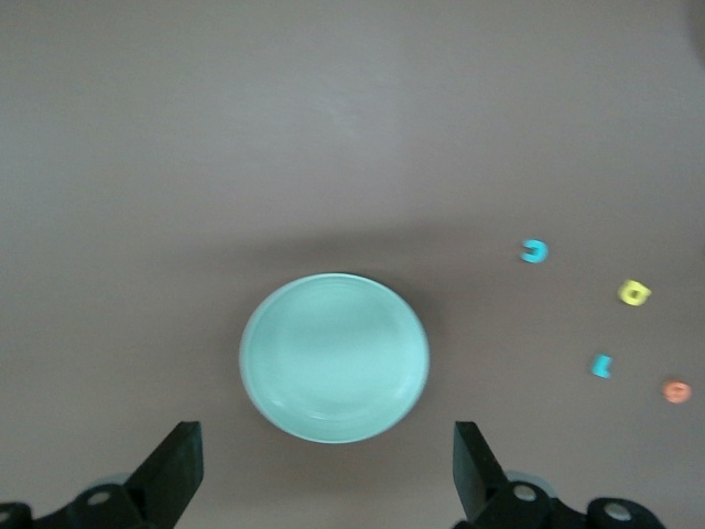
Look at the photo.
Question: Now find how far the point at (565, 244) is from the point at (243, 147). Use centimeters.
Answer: My estimate is 35.7 cm.

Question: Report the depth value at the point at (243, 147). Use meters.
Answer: Close to 0.427 m.

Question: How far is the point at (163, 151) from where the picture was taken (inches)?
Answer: I'd say 16.7 in.

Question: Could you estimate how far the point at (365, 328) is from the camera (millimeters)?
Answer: Its depth is about 473 mm.

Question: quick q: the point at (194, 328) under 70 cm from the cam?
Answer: Yep

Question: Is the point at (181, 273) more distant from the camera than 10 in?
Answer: Yep

